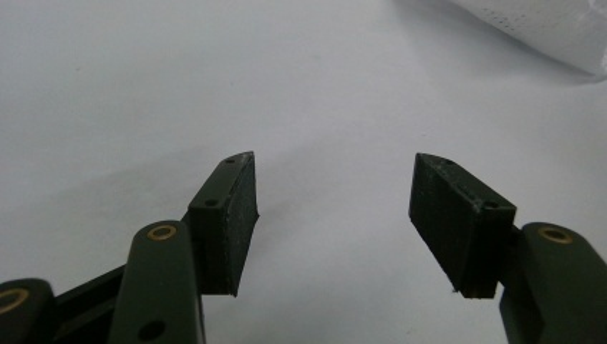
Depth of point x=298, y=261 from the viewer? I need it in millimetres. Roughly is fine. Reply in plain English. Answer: The depth of point x=298, y=261 is 143 millimetres.
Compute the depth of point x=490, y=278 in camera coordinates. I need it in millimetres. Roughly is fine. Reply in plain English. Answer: Point x=490, y=278 is at a depth of 75 millimetres.
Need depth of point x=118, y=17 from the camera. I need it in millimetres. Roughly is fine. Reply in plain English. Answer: Measured from the camera, point x=118, y=17 is 161 millimetres away.
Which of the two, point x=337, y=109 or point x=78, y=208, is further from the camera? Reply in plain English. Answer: Given point x=337, y=109 and point x=78, y=208, the farther one from the lens is point x=337, y=109.
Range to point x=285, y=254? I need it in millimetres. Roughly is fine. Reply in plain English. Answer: Point x=285, y=254 sits 142 millimetres from the camera.
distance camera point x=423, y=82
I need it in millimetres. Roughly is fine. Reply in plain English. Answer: In camera coordinates, point x=423, y=82 has a depth of 210 millimetres.
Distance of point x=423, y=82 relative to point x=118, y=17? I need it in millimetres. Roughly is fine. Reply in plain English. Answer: The distance of point x=118, y=17 from point x=423, y=82 is about 186 millimetres.
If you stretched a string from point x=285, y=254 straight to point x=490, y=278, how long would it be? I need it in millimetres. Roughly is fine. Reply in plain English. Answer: The straight-line distance between point x=285, y=254 and point x=490, y=278 is 87 millimetres.
